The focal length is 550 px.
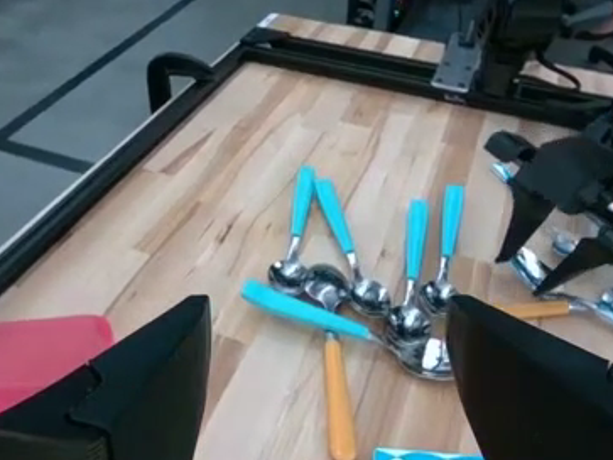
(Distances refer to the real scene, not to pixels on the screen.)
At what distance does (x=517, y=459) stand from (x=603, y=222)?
1.312 ft

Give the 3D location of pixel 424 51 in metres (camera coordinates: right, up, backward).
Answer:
(0.184, 0.279, -0.861)

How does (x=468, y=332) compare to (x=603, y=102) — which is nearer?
(x=468, y=332)

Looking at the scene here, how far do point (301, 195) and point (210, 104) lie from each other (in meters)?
0.24

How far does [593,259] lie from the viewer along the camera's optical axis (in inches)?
17.22

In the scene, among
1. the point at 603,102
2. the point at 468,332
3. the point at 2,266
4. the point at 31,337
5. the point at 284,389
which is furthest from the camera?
the point at 603,102

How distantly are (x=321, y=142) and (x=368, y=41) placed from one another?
0.970ft

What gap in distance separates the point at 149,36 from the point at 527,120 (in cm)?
251.6

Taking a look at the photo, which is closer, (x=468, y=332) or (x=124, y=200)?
(x=468, y=332)

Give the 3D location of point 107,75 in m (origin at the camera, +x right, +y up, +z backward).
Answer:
(-0.931, 0.721, -2.494)

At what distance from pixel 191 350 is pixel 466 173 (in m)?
0.60

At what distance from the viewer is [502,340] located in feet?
0.28

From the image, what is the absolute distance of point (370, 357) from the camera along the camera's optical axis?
0.45 m

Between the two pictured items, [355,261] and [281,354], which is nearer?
[281,354]

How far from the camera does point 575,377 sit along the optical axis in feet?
0.24

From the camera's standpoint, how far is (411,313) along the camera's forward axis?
18.44 inches

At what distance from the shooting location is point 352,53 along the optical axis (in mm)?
828

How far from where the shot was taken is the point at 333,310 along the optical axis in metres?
0.47

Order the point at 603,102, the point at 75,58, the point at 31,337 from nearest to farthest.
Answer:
the point at 31,337, the point at 603,102, the point at 75,58

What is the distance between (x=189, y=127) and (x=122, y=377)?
25.58 inches

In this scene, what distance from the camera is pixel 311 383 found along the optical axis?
1.407ft

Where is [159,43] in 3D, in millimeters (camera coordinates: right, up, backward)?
(-755, 957, -2754)

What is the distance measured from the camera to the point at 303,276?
490 mm
